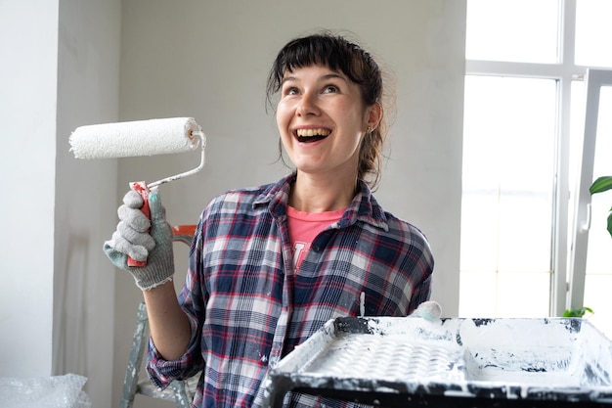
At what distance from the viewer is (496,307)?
10.8 ft

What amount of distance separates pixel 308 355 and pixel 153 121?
20.7 inches

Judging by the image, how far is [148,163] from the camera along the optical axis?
2.74 meters

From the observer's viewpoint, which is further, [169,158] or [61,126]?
[169,158]

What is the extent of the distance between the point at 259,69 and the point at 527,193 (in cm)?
151

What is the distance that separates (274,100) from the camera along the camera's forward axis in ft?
9.20

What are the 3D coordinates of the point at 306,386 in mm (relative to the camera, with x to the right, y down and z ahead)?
(0, 159, 561)

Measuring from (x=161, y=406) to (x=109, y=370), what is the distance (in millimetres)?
307

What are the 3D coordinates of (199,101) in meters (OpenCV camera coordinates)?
(-0.46, -0.44, 2.80)

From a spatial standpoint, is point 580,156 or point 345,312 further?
point 580,156

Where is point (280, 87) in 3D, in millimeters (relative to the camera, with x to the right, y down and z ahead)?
(-53, -239, 1330)

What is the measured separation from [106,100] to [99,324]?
85 cm

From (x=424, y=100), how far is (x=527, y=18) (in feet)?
2.69

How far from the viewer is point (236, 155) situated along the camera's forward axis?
2820 mm

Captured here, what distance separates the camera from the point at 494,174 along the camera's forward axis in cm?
327

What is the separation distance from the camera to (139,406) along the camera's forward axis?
277 centimetres

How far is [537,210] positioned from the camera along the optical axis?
3.31 m

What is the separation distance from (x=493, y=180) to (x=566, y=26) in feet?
2.81

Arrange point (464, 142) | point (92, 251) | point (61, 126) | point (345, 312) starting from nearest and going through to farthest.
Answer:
point (345, 312) → point (61, 126) → point (92, 251) → point (464, 142)

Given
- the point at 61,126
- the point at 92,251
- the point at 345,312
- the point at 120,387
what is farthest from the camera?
the point at 120,387

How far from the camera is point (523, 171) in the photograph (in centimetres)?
329

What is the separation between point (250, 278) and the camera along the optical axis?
45.1 inches
